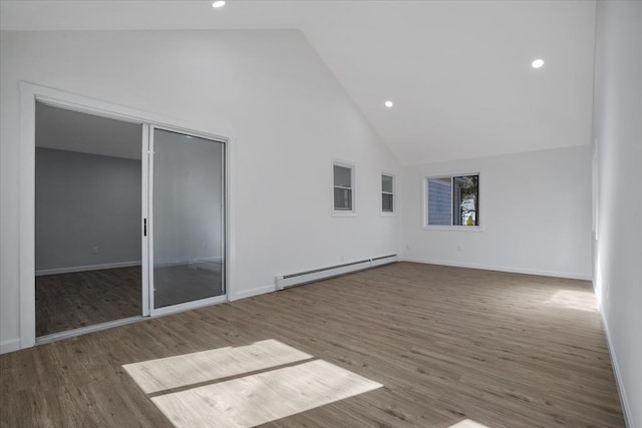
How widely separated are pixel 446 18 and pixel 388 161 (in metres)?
3.64

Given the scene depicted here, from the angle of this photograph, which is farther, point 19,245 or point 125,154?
point 125,154

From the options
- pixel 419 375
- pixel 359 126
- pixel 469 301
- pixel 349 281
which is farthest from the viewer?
pixel 359 126

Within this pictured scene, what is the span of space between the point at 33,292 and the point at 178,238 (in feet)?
4.54

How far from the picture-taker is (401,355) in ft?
8.30

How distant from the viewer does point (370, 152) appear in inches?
279

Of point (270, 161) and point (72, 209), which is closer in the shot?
point (270, 161)

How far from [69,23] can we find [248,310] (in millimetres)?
3417

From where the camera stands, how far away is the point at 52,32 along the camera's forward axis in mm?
2834

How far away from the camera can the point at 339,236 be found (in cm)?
609

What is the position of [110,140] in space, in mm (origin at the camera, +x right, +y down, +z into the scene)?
(-4231, -1474, 6145)

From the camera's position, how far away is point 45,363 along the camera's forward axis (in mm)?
2420

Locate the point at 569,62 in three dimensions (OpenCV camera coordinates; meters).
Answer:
(3.61, -2.20, 4.43)

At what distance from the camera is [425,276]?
6004mm

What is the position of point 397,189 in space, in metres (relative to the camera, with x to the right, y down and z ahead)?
(2.02, -0.63, 8.03)

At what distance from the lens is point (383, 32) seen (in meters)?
4.88

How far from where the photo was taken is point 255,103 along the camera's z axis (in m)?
4.61

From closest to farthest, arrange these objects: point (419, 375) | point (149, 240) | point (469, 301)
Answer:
point (419, 375)
point (149, 240)
point (469, 301)

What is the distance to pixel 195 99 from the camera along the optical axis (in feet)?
12.7

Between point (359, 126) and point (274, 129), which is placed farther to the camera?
point (359, 126)

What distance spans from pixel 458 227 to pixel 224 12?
623 centimetres

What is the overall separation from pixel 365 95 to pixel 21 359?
6.32 meters

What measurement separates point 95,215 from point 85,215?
0.18 metres
